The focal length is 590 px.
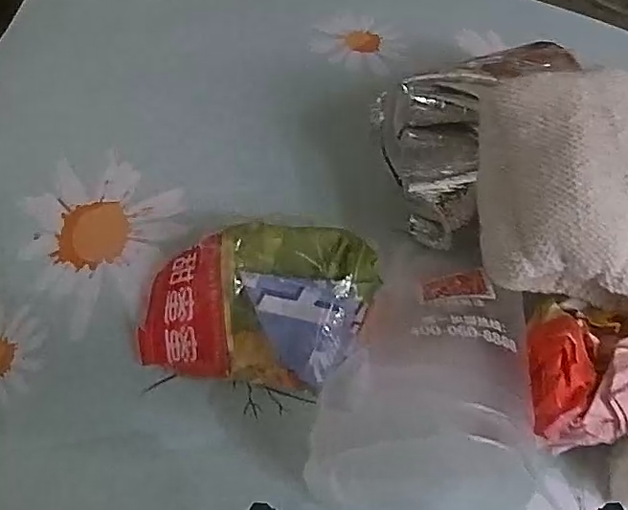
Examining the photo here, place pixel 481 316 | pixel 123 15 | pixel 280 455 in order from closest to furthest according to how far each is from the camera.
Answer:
1. pixel 481 316
2. pixel 280 455
3. pixel 123 15

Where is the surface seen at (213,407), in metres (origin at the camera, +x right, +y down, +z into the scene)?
(-0.031, 0.045, 0.174)

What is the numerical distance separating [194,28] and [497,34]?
5.40 inches

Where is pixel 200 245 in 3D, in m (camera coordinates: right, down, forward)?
(-0.034, -0.004, 0.176)

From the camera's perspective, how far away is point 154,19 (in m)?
0.244

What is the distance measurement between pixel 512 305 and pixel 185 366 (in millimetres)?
95

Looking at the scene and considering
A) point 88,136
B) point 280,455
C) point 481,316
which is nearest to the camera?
point 481,316

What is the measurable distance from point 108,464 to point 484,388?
113 millimetres

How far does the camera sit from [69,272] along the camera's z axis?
7.45 inches

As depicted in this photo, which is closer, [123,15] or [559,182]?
[559,182]

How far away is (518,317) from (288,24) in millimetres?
166

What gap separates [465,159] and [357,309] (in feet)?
0.184

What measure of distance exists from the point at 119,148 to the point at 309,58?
8.4cm

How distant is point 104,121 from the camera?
21.7 cm

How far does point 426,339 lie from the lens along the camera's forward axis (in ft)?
0.456

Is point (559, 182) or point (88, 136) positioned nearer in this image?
point (559, 182)

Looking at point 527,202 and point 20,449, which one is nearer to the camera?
point 527,202

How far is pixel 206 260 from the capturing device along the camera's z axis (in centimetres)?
17.2

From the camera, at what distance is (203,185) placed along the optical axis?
0.680 feet

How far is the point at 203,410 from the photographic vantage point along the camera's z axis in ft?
0.568

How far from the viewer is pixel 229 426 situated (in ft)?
0.563

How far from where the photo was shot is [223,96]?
22.6 centimetres

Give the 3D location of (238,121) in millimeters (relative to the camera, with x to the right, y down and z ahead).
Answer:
(-30, -51, 221)
